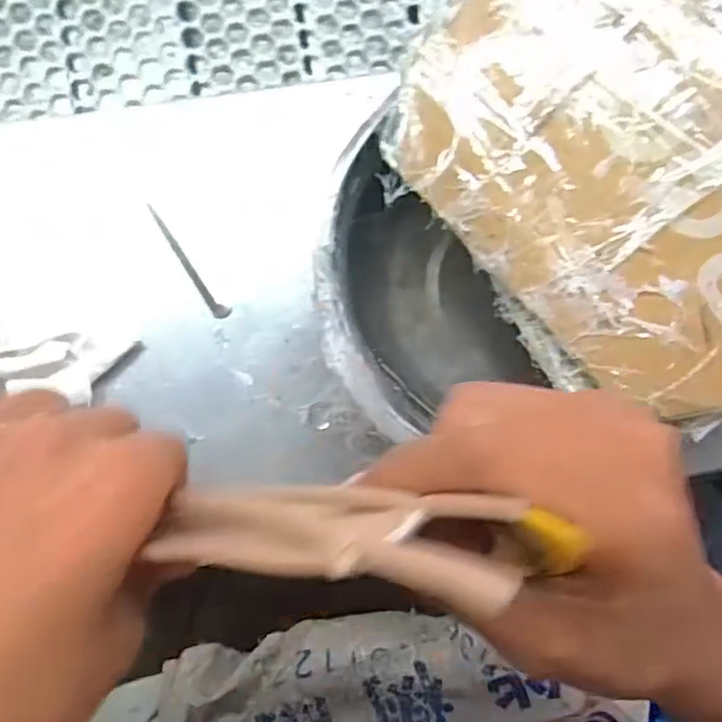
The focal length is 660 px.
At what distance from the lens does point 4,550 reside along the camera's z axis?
0.486 ft

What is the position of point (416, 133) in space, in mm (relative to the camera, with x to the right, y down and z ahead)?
(24, -97, 307)

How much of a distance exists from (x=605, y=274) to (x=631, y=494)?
0.527ft

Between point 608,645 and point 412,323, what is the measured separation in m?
0.211

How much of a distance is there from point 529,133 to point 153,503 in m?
0.228

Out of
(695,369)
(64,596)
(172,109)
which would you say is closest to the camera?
(64,596)

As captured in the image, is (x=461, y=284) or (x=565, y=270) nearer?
(x=565, y=270)

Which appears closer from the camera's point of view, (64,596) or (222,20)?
(64,596)

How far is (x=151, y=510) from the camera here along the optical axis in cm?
17.6

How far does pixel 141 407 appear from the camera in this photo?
13.53 inches

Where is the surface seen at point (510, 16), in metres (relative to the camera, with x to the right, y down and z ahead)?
(0.065, -0.147, 0.310)

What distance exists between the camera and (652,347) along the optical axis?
0.979 ft

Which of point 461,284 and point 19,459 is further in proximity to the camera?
point 461,284

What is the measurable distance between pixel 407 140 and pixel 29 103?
22.6 centimetres

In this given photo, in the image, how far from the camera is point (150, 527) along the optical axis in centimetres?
17.4

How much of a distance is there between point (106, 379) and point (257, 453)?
0.285 feet

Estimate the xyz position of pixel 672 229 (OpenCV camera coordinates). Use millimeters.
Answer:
(138, -55, 303)

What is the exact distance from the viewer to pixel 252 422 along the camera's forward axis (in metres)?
0.349

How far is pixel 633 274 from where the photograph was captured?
30.0 cm

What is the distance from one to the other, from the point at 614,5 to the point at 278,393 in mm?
236

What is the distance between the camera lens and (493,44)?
30.8cm

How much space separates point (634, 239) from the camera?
0.300 metres

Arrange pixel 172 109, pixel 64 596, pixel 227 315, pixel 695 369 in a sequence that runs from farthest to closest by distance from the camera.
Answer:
pixel 172 109 > pixel 227 315 > pixel 695 369 > pixel 64 596
